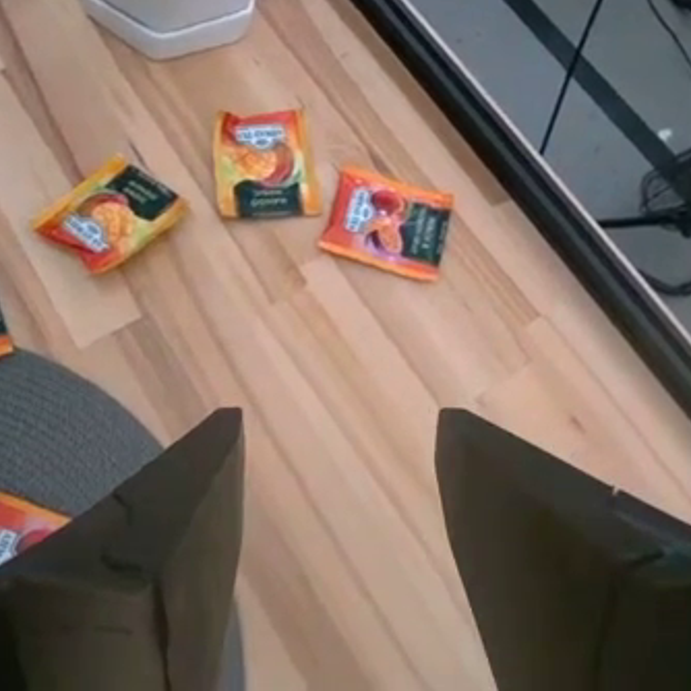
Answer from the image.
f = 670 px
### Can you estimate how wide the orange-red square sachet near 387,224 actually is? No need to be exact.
The orange-red square sachet near 387,224: about 3 in.

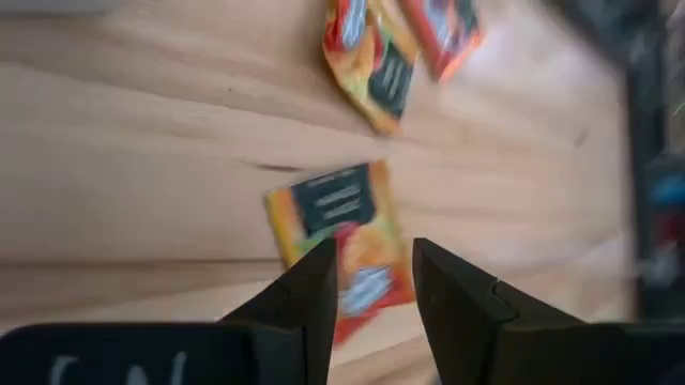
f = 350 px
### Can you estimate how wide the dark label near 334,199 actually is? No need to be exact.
The dark label near 334,199: about 1 in.

